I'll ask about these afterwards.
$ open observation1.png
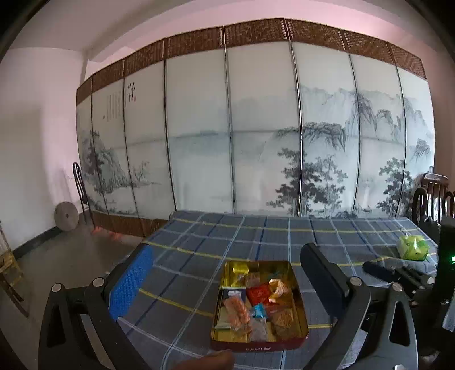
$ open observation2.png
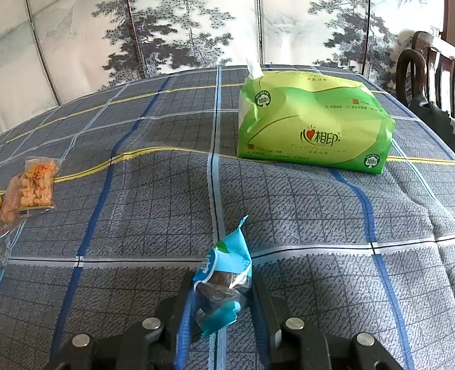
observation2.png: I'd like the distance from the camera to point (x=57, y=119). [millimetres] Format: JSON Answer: {"answer_mm": 390}
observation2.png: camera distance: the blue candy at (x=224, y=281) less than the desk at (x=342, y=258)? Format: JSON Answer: {"answer": true}
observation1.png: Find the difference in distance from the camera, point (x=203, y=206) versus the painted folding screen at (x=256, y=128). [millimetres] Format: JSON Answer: {"answer_mm": 272}
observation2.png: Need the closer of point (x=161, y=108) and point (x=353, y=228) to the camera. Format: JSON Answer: {"answer": "point (x=353, y=228)"}
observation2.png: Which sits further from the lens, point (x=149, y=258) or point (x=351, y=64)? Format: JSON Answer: {"answer": "point (x=351, y=64)"}
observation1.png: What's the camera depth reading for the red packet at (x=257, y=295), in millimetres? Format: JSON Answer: {"answer_mm": 353}
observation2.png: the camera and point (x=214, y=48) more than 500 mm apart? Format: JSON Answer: {"answer": true}
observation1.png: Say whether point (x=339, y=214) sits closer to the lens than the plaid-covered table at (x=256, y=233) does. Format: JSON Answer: {"answer": false}
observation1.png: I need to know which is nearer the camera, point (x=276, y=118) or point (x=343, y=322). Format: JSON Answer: {"answer": "point (x=343, y=322)"}
